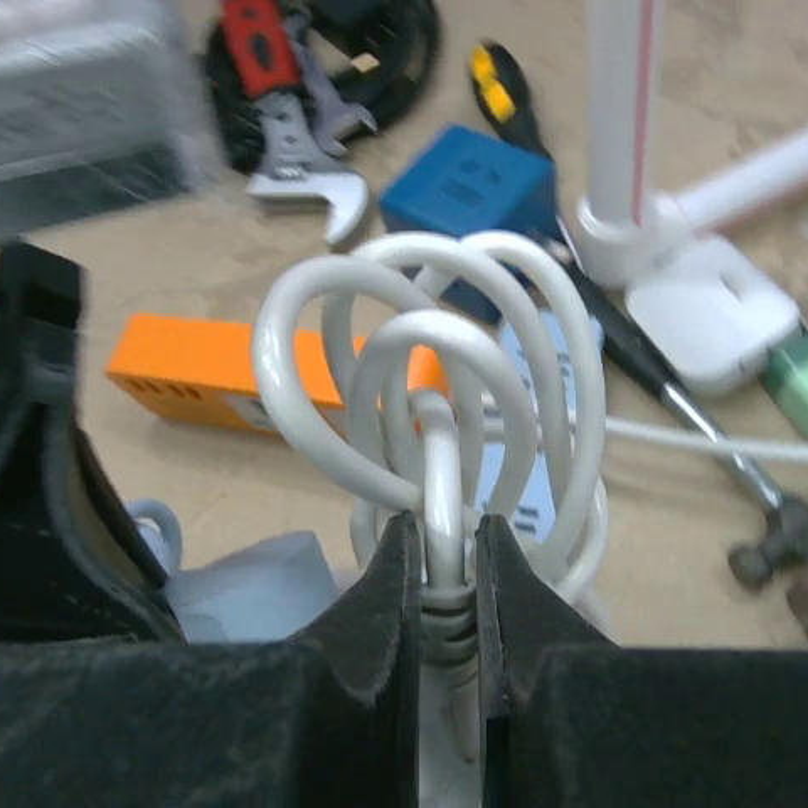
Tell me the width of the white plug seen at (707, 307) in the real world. roughly 6 cm
